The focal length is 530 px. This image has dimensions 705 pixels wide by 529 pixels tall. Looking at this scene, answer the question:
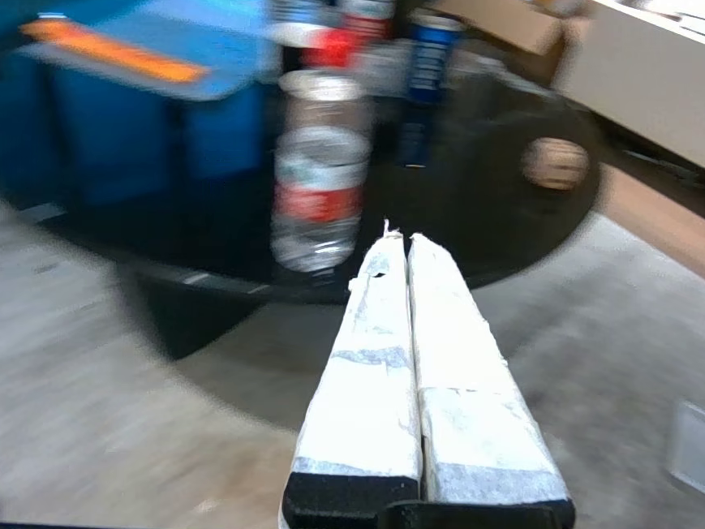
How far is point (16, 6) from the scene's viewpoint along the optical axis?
163.8 centimetres

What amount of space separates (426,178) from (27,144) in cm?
49.4

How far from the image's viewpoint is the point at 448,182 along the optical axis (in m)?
0.699

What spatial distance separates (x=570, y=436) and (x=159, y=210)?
2.554ft

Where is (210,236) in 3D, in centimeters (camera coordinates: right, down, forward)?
(-15.3, -2.9, 56.3)

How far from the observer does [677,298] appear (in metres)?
1.249

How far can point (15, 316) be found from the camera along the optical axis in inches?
37.36

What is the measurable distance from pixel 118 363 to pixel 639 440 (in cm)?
93.7

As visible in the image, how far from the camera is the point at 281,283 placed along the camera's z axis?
20.24 inches

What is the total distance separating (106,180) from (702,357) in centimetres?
118.5

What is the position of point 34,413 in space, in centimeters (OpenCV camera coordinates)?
(-50.3, 23.5, 81.8)

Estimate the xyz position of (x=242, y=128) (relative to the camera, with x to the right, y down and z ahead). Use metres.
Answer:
(-0.157, -0.192, 0.752)

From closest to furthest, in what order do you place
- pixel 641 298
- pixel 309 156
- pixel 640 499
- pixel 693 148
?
pixel 309 156
pixel 640 499
pixel 641 298
pixel 693 148

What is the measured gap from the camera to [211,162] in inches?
26.66

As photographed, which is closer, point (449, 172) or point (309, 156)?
point (309, 156)

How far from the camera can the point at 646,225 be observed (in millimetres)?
1484

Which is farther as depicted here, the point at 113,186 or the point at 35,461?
the point at 35,461

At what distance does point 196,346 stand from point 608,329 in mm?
864

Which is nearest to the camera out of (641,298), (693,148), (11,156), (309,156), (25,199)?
(309,156)

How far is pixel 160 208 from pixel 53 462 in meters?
0.458

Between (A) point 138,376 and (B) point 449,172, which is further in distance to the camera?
(A) point 138,376

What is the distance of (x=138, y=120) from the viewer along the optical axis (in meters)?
0.723

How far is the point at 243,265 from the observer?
1.738 feet
